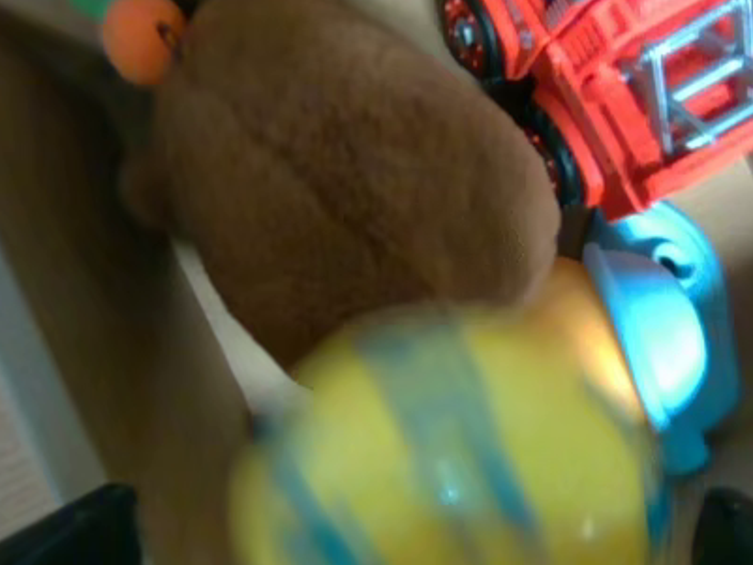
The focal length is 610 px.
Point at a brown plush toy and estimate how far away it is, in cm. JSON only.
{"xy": [342, 173], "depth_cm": 10.6}
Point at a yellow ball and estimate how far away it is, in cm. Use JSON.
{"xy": [451, 505], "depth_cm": 8.8}
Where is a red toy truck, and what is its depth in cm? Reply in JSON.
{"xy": [663, 98], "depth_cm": 13.5}
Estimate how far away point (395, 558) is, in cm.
8.8
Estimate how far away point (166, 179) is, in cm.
12.2
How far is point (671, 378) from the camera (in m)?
0.148
